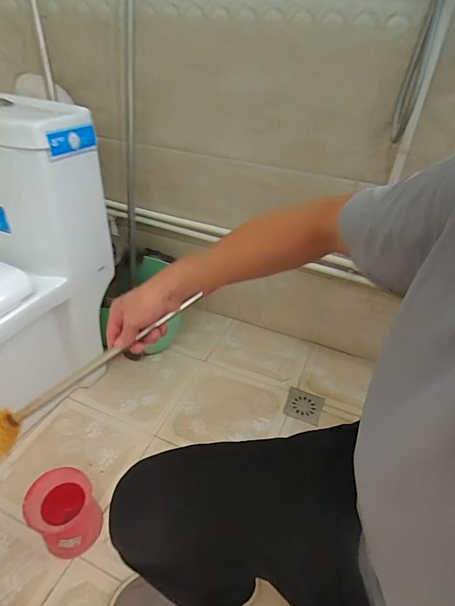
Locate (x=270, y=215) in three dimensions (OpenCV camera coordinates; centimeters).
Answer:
(5.6, -11.2, 46.9)

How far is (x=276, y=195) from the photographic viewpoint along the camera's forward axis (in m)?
1.041

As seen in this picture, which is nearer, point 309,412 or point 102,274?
point 102,274

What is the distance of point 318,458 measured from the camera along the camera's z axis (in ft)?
1.500

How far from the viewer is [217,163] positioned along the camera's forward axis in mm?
1015

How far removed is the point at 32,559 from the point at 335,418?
0.788m

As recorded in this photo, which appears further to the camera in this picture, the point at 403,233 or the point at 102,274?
the point at 102,274

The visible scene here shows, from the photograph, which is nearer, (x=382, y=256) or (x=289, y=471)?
(x=382, y=256)

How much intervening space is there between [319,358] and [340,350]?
8.0 centimetres

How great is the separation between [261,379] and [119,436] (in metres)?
0.446

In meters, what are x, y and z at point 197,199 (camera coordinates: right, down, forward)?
(-0.090, -0.309, 1.088)

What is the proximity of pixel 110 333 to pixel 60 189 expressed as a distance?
382 mm

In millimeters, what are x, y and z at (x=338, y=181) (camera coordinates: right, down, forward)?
(294, -320, 959)

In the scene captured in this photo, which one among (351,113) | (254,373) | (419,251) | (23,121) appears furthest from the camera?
(254,373)

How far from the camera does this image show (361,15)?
752mm

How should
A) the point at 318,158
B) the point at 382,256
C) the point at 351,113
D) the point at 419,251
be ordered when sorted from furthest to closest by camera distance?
the point at 318,158 > the point at 351,113 > the point at 382,256 > the point at 419,251

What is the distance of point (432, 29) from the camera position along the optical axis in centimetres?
65.3

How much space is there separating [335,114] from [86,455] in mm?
1030

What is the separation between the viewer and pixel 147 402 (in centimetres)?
104.6

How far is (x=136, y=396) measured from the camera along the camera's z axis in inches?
41.64

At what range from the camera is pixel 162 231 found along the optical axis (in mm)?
1244

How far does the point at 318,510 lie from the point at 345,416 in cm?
64.8

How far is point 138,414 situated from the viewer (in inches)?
39.90
